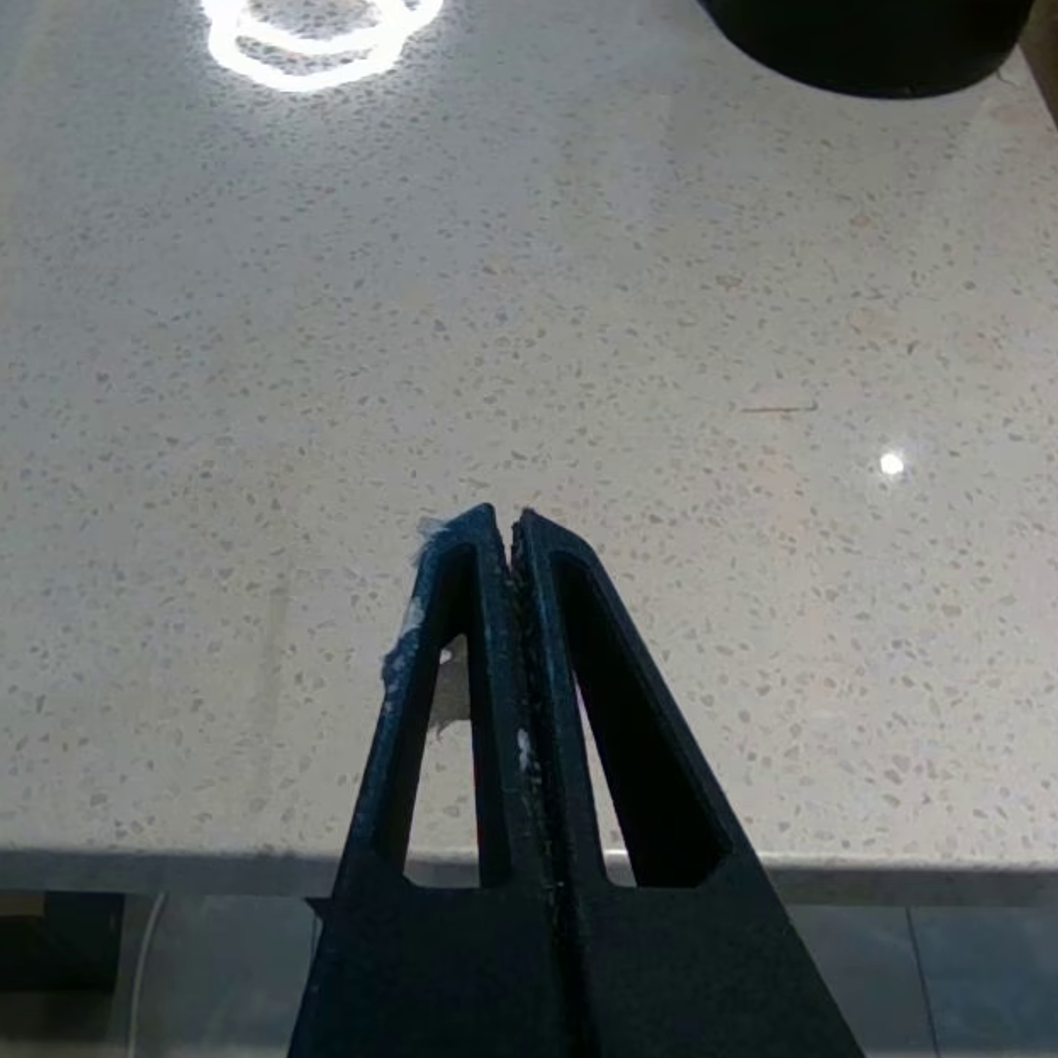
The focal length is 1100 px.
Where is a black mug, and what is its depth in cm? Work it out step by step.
Position in the image: (866, 33)
Endpoints: (725, 34), (1018, 34)
Size in the image = 1018 - 725 = 293 px
Real size ~ 11.5 cm
Depth = focal length * real size / size in the image = 1100 * 11.5 / 293 = 43.2 cm
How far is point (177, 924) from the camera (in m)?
1.123
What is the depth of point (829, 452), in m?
0.351
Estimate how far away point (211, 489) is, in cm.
34.2
